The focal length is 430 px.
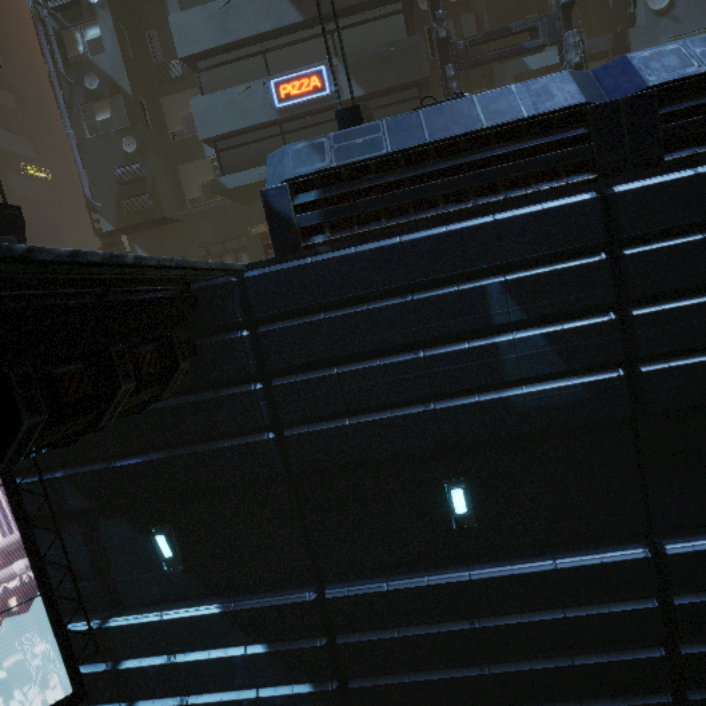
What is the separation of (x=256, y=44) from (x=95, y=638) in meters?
18.7

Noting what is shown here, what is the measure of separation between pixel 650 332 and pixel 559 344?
4.52ft

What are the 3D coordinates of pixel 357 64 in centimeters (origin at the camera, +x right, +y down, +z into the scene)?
(16, -1050, 1522)

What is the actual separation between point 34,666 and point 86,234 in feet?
103

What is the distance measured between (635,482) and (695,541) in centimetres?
137

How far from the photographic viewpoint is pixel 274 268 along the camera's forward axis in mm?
7196

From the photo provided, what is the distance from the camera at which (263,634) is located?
8425 mm

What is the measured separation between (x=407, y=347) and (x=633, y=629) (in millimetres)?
6274

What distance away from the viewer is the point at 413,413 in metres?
7.22

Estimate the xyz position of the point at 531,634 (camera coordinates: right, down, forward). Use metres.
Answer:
(3.20, 5.01, 7.59)

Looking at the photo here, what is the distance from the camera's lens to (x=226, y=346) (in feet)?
24.7

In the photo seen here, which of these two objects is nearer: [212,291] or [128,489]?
[212,291]

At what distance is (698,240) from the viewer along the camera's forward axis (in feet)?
19.9

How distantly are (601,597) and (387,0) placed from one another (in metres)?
18.8

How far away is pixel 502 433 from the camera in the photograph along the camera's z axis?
7.05 metres

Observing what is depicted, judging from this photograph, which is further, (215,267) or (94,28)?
(94,28)

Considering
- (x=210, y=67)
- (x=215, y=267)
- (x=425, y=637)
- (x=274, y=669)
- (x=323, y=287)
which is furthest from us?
(x=210, y=67)

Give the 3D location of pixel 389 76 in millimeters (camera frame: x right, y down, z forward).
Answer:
(1322, -10029, 15118)

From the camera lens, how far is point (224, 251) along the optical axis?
2035cm

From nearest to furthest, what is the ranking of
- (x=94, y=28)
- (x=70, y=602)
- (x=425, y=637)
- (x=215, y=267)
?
1. (x=215, y=267)
2. (x=425, y=637)
3. (x=70, y=602)
4. (x=94, y=28)

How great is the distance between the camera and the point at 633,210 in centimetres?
615

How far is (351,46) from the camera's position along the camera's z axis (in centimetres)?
1546
